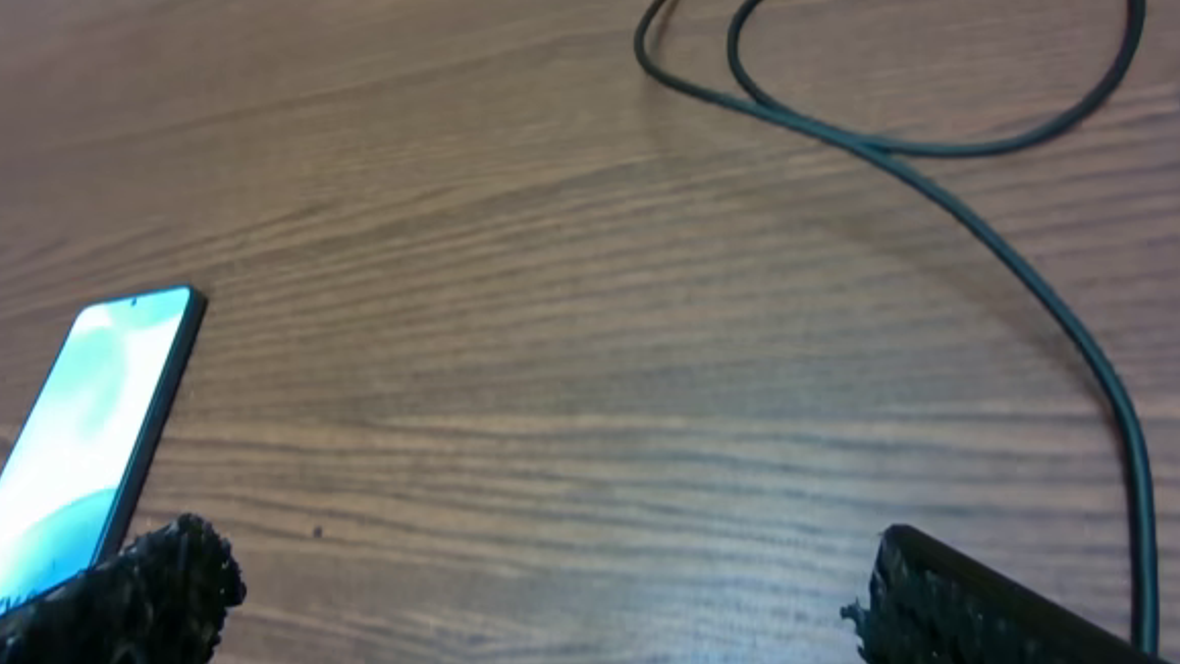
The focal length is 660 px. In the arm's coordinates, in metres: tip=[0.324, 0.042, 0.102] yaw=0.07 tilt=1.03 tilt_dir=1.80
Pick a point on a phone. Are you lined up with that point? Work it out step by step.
Phone: at (56, 518)
Going straight down, the gripper lands at: (658, 649)
Error right in the image ≈ -0.240 m
Error up in the image ≈ 0.053 m
Image right, in the arm's axes = (cos(yaw), sin(yaw)) = (cos(0.07), sin(0.07)) = (0.998, 0.070)
Image up, in the arm's axes = (-sin(yaw), cos(yaw)) = (-0.070, 0.998)
Move = error right × image right + error up × image up = -0.240 × (0.998, 0.070) + 0.053 × (-0.070, 0.998) = (-0.243, 0.036) m
Target = tip + move = (0.324, 0.042) + (-0.243, 0.036) = (0.081, 0.078) m
Distance to move = √((-0.243)² + 0.036²) = 0.246 m
Lined up (within 0.02 m)? 0.246 ≥ 0.02, so no
